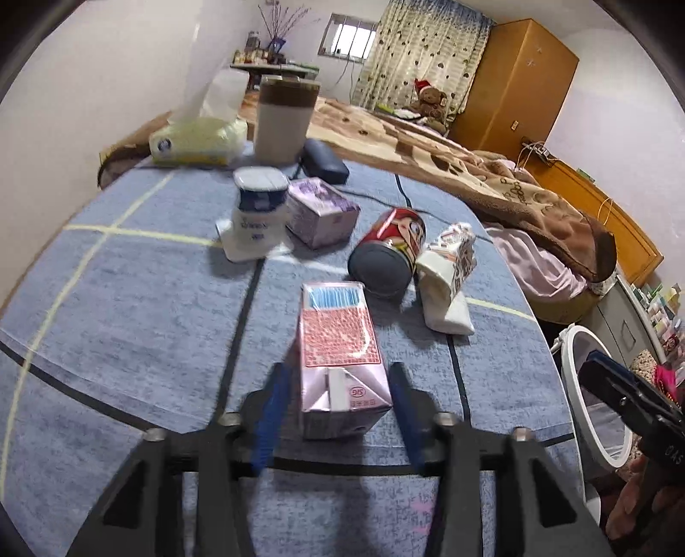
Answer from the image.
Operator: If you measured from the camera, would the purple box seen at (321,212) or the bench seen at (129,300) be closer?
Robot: bench
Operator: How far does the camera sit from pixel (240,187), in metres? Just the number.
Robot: 0.168
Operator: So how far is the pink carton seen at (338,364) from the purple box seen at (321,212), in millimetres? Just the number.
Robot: 141
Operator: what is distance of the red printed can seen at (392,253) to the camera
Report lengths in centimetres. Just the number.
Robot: 18.2
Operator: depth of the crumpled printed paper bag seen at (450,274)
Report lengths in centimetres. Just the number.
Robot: 18.2
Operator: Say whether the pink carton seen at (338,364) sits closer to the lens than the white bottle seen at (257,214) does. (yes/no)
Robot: yes
